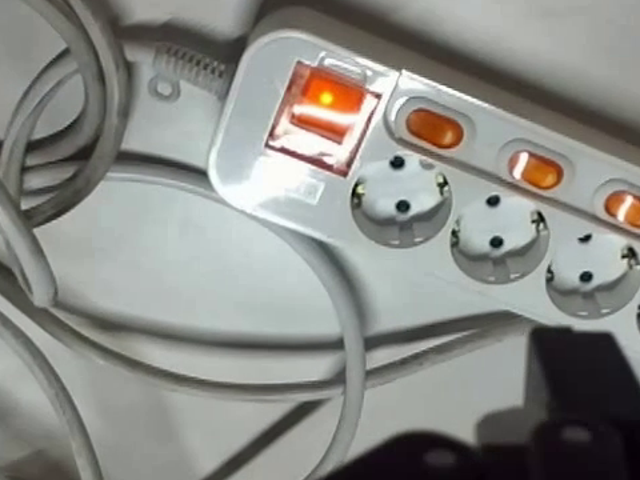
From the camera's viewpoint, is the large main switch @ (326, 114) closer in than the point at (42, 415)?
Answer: Yes
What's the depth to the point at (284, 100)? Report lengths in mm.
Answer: 361 mm
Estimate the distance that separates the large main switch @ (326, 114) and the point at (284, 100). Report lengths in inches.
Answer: 0.6 in
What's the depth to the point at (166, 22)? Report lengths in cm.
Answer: 38.8 cm
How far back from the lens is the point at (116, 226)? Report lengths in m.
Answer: 0.428 m
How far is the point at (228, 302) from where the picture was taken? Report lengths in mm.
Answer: 441 mm
